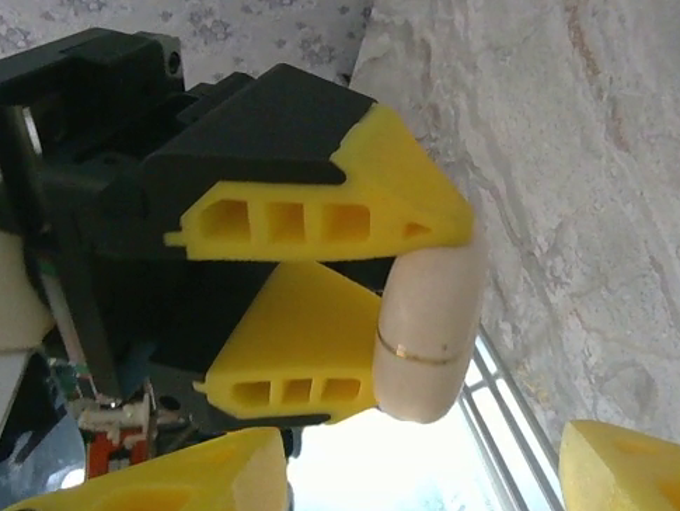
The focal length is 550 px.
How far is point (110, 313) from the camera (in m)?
0.128
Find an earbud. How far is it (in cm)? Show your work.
Position in the image: (432, 301)
Edge pixels: (412, 419), (440, 248)
Apparent size = √((440 - 412)² + (419 - 248)²) = 173 px
Real size ≈ 4.1 cm
Depth = focal length × real size / apparent size = 550 × 4.1 / 173 = 13.0 cm
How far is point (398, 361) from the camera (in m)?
0.124
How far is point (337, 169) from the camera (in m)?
0.111
